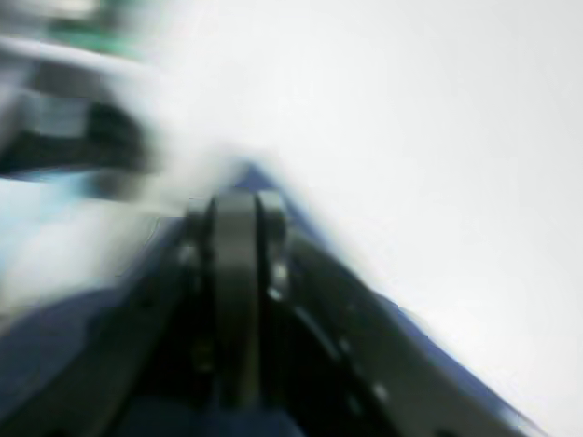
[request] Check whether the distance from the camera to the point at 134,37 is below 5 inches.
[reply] nope
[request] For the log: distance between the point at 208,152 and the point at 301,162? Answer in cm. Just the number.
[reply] 4.3
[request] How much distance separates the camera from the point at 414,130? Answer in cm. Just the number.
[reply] 23.8
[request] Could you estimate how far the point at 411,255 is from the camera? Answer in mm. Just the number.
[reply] 224
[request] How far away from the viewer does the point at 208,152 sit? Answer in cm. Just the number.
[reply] 23.6
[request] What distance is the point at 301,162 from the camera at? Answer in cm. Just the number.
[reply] 23.5
